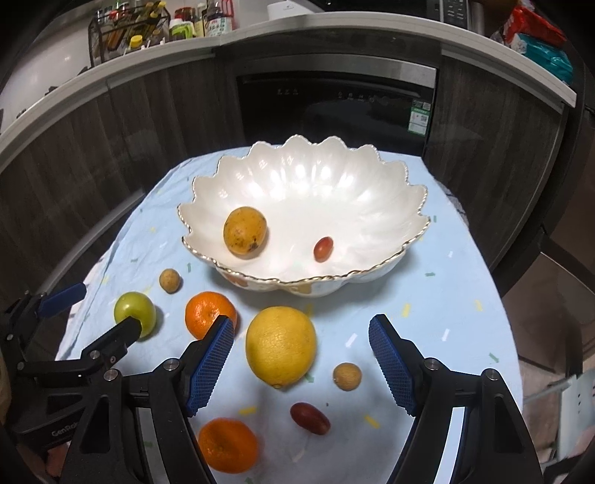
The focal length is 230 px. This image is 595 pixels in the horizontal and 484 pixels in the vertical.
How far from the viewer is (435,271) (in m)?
0.231

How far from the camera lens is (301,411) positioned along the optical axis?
140 millimetres

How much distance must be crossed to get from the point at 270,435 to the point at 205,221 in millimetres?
233

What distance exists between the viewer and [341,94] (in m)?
0.460

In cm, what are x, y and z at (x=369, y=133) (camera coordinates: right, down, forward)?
(17.4, -31.1, 50.3)

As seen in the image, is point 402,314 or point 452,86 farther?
point 452,86

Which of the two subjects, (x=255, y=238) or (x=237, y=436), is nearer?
(x=237, y=436)

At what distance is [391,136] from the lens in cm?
47.5

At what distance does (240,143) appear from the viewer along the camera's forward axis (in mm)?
744

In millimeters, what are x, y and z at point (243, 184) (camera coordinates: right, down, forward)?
(-84, -105, 317)

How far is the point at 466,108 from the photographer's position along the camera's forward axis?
0.315 m

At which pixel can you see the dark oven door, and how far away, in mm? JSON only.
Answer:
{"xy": [334, 111], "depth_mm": 506}

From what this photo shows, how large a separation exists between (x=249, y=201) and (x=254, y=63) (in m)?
0.522

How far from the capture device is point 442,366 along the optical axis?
0.223 ft

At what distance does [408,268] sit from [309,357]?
15.4cm

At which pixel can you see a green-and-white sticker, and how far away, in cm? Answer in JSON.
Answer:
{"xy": [420, 116], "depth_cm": 39.6}

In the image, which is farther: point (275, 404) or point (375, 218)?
point (375, 218)

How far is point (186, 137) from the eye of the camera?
57.0cm

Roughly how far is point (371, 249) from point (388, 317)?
78mm
